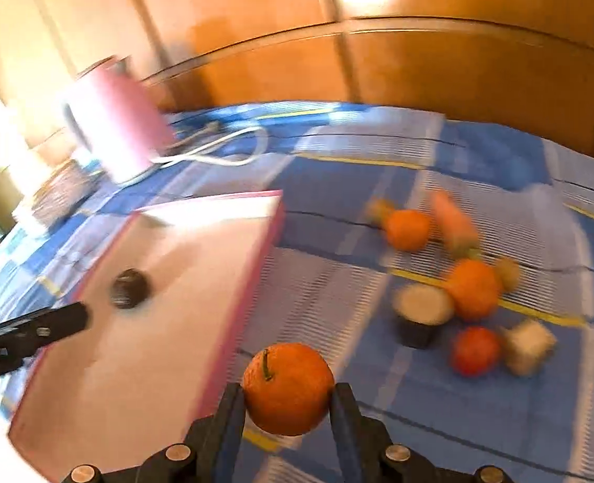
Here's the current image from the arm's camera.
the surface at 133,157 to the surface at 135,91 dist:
0.121 metres
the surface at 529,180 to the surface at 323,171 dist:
0.233 metres
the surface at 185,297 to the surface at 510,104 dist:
0.474 metres
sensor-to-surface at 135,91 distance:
0.467 metres
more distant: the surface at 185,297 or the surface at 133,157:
The surface at 133,157
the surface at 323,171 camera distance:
0.374 metres
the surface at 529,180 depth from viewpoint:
0.268 metres
